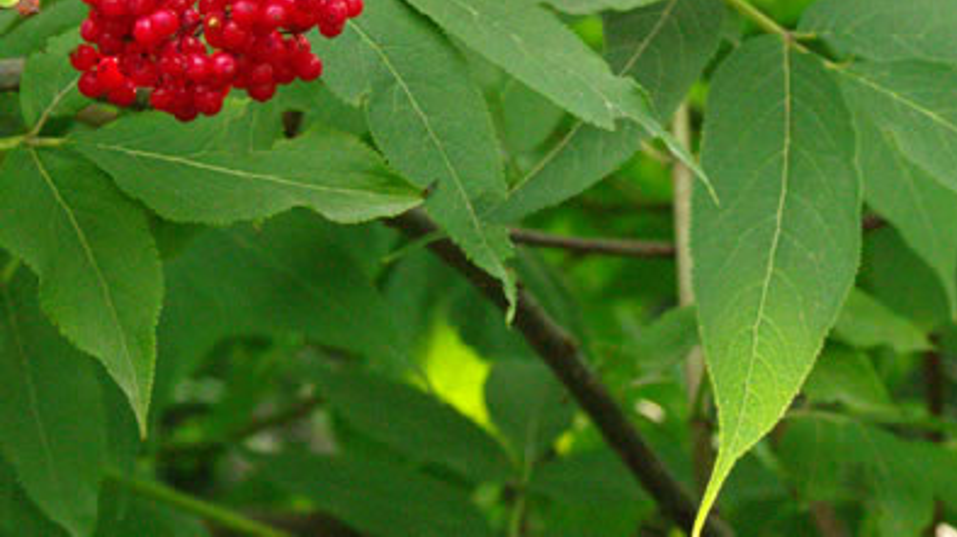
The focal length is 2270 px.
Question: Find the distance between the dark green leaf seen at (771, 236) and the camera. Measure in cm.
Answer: about 42 cm

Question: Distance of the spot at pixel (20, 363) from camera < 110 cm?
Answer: yep

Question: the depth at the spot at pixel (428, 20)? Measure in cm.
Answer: about 43 cm

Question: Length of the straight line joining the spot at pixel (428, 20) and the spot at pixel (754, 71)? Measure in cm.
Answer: about 7 cm

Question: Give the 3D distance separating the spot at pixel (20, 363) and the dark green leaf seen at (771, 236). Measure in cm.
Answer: about 15 cm

